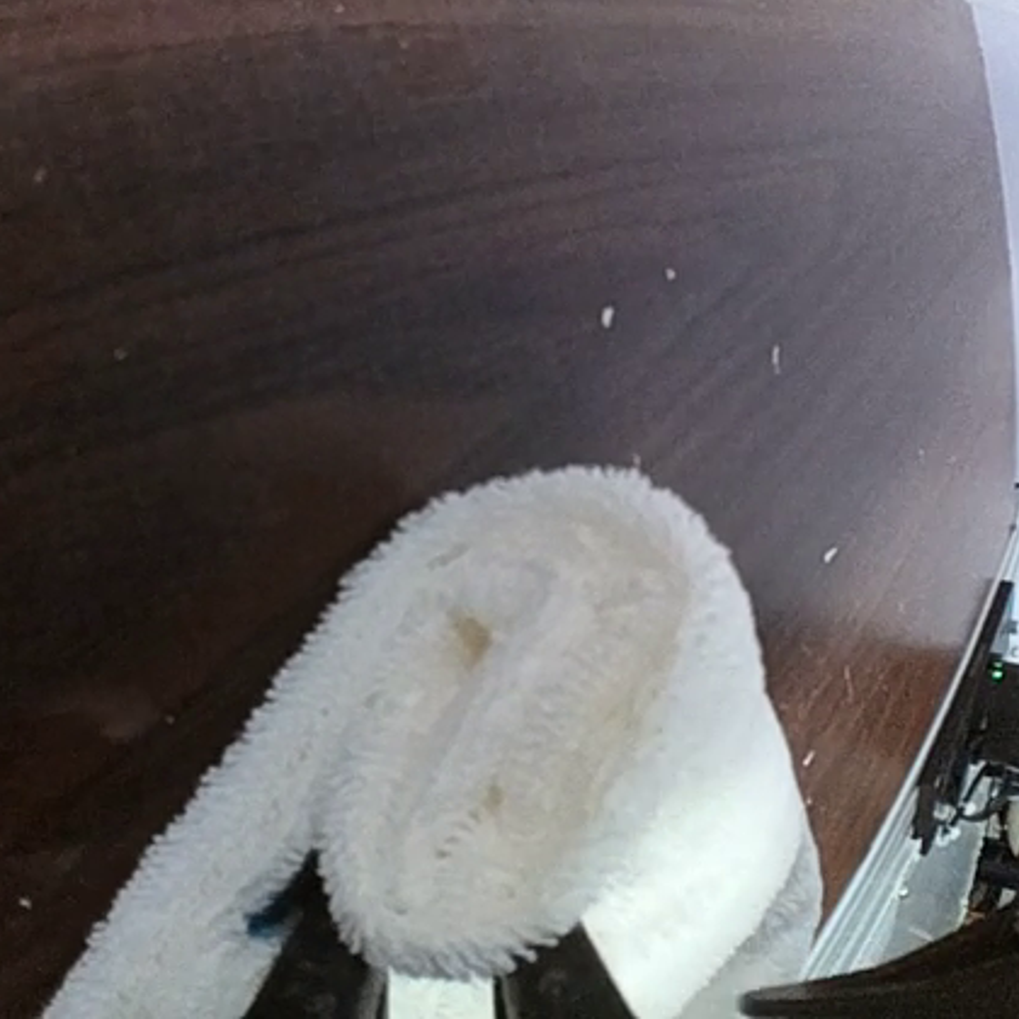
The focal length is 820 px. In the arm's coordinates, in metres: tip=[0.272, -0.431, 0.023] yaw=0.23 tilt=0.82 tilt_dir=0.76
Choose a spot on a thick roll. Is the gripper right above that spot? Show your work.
Thick roll: at (537, 719)
Where the gripper would land: (363, 840)
Gap right in the image ≈ 0.000 m
Gap up in the image ≈ 0.028 m
Image right, in the arm's axes = (cos(yaw), sin(yaw)) = (cos(0.23), sin(0.23)) = (0.974, 0.228)
Image up, in the arm's axes = (-sin(yaw), cos(yaw)) = (-0.228, 0.974)
Move = gap right × image right + gap up × image up = 0.000 × (0.974, 0.228) + 0.028 × (-0.228, 0.974) = (-0.006, 0.027) m
New position = tip + move = (0.272, -0.431) + (-0.006, 0.027) = (0.266, -0.404) m
Length of the move = √((-0.006)² + 0.027²) = 0.028 m
Lined up (within 0.02 m)? 0.028 ≥ 0.02, so no
